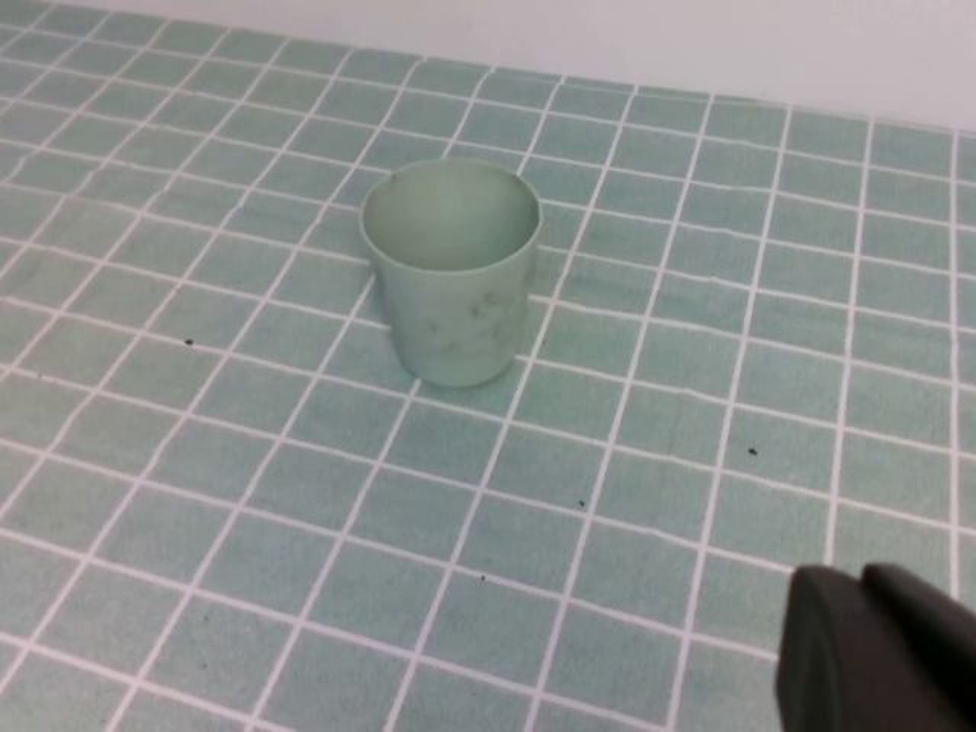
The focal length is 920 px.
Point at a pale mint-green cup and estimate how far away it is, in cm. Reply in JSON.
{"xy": [449, 224], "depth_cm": 43.5}
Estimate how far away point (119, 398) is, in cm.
44.3
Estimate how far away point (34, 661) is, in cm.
35.7
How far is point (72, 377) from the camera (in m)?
0.452
